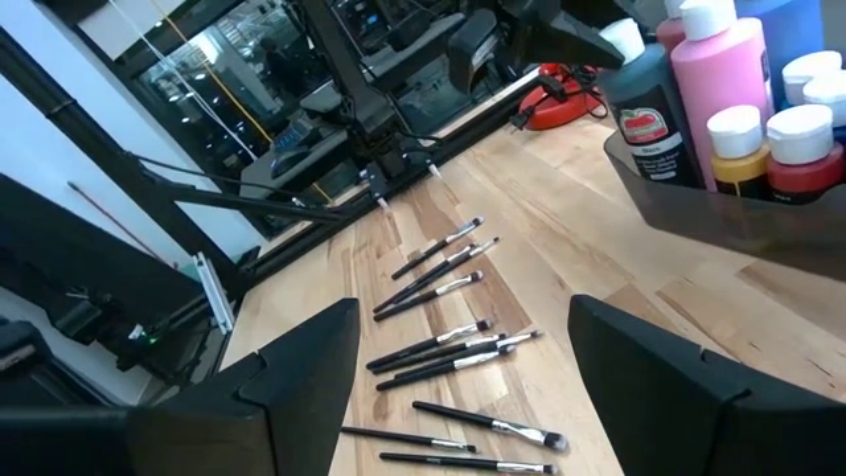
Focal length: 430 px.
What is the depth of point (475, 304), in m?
0.421
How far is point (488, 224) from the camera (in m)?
0.526
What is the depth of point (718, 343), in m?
0.268
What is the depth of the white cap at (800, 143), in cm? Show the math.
Actual size ≈ 3.2 cm
Edges: (798, 106), (802, 164)
Apparent size = √((802 − 798)² + (164 − 106)²) = 58 px
Depth = focal length × actual size / apparent size = 430 × 3.2 / 58 = 23.7 cm
